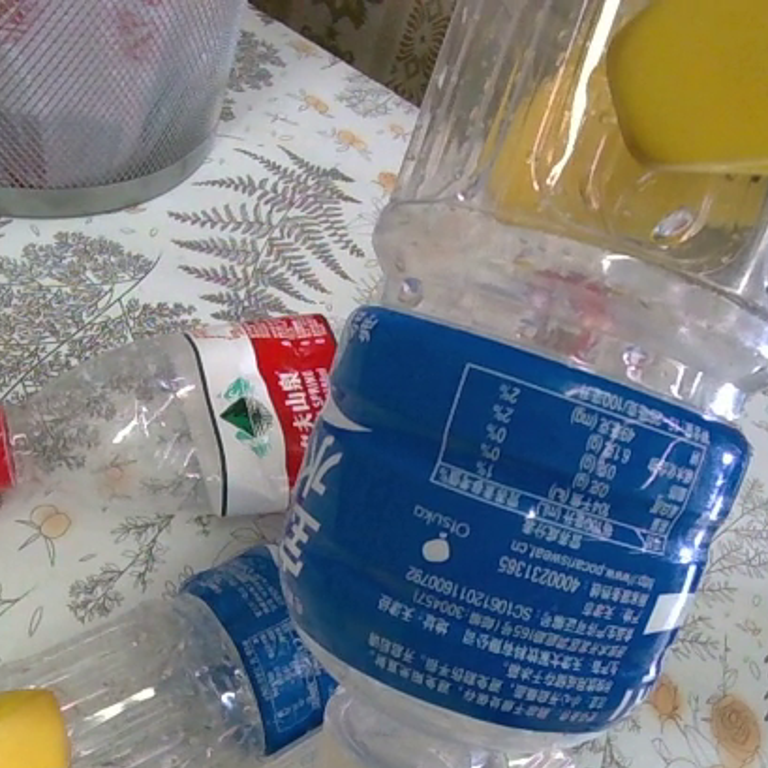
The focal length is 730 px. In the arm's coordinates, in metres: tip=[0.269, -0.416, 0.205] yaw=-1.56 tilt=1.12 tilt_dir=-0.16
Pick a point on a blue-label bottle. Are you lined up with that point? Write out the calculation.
Blue-label bottle: pixel (522, 545)
Where the gripper would land, going straight down: (429, 719)
Gap right in the image ≈ 0.005 m
Gap up in the image ≈ 0.014 m
Image right, in the arm's axes = (cos(yaw), sin(yaw)) = (cos(-1.56), sin(-1.56)) = (0.011, -1.000)
Image up, in the arm's axes = (-sin(yaw), cos(yaw)) = (1.000, 0.011)
Move = gap right × image right + gap up × image up = 0.005 × (0.011, -1.000) + 0.014 × (1.000, 0.011) = (0.014, -0.005) m
Goal = tip + move = (0.269, -0.416) + (0.014, -0.005) = (0.283, -0.421) m
Distance to move = √(0.014² + (-0.005)²) = 0.015 m
Lined up (within 0.02 m)? 0.015 < 0.02, so yes
